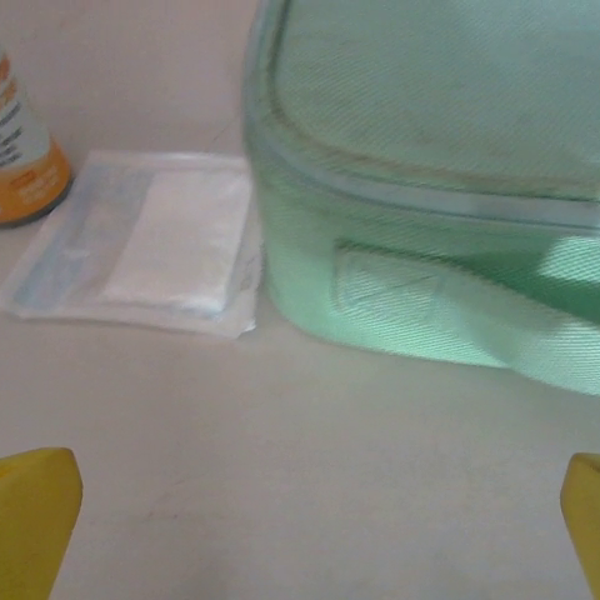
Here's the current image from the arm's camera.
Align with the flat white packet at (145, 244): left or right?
left
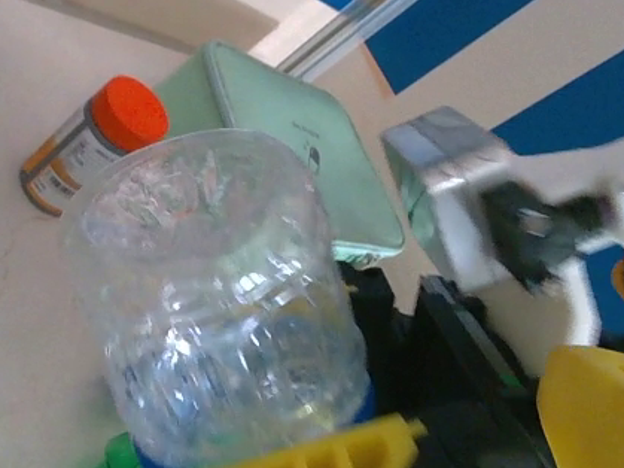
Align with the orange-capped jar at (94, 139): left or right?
left
